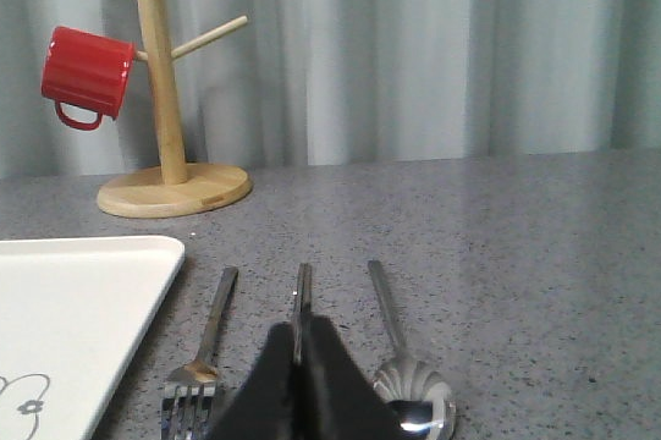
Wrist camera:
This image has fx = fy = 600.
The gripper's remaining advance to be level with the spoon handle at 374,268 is 10.7 in.
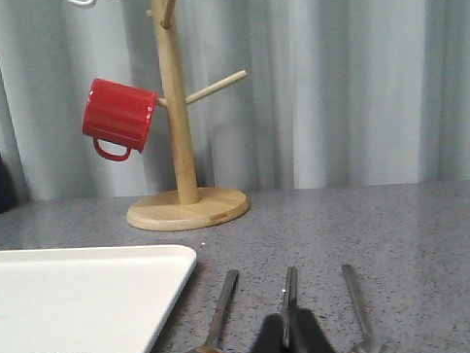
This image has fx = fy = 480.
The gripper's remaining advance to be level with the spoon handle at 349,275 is 10.3 in.
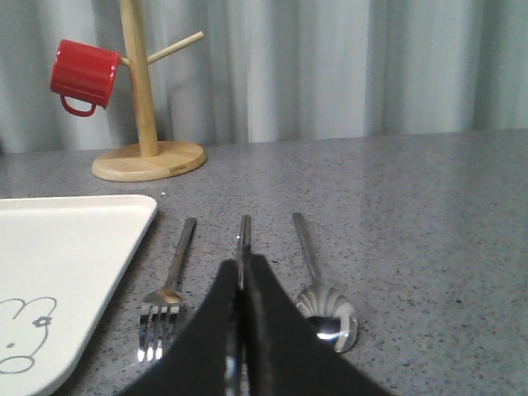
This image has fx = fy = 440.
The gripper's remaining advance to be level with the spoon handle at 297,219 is 10.6 in.
